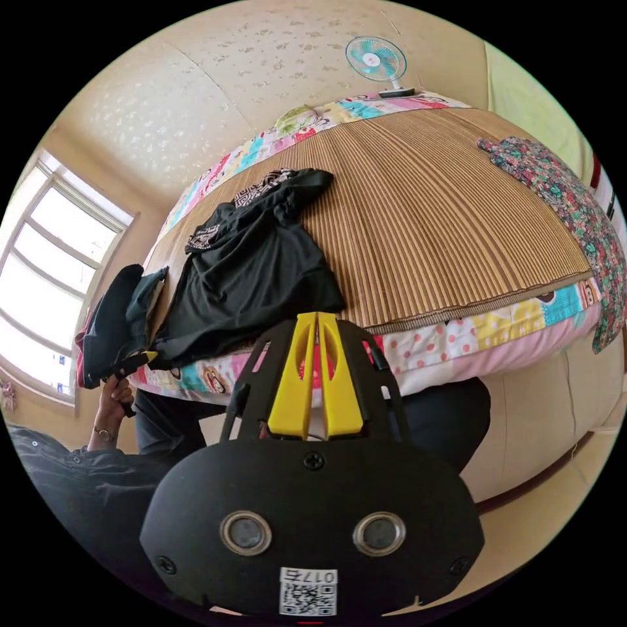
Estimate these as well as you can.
- camera-to-point at column 410, row 279 distance: 20.5cm
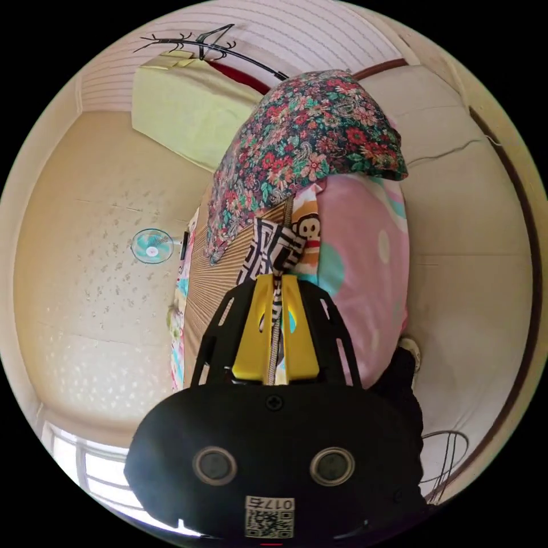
- camera-to-point at column 305, row 227 distance: 12.9cm
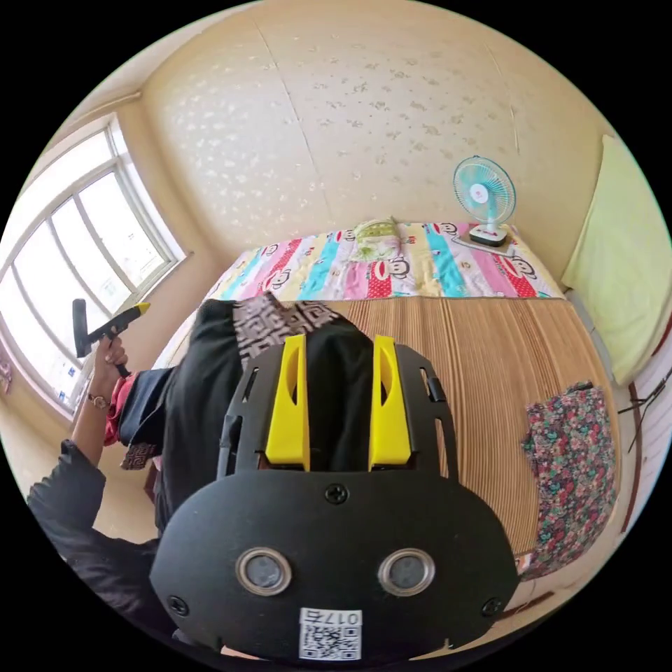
- camera-to-point at column 374, row 271 distance: 88.3cm
